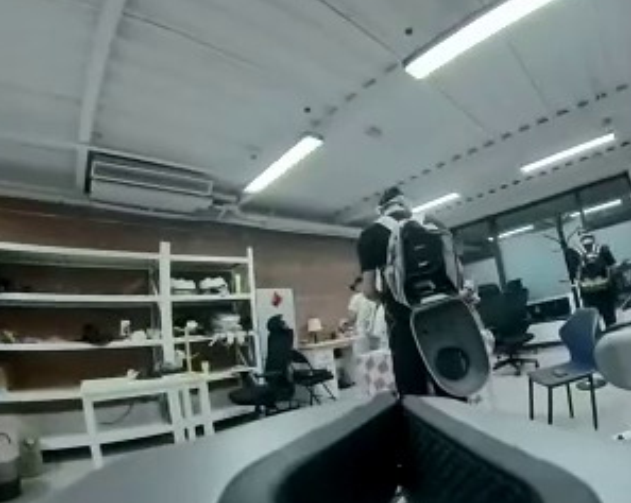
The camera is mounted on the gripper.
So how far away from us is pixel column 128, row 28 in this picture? ~174.0 cm
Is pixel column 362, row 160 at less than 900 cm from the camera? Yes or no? Yes
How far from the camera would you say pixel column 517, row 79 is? ~230.0 cm
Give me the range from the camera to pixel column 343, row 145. ~332.7 cm
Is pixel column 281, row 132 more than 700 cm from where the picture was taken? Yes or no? No
